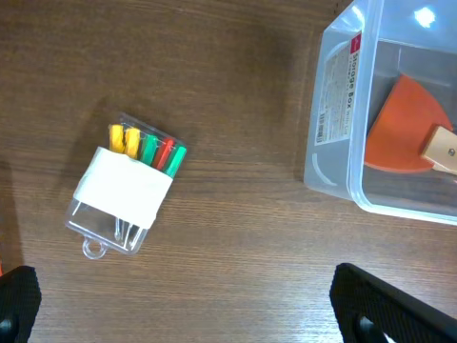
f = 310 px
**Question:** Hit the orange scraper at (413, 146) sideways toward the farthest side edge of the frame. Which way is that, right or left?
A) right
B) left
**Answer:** B

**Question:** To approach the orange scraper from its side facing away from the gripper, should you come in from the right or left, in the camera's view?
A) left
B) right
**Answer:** B

